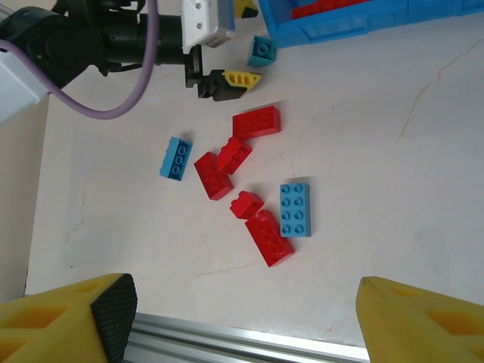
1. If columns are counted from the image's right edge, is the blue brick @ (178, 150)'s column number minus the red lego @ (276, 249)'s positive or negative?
Positive.
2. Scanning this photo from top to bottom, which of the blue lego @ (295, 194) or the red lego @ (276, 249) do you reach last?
The red lego.
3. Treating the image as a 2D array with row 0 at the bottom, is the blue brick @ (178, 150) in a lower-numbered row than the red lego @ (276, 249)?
No.
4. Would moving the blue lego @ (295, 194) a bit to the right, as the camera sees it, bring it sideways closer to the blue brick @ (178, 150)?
No.
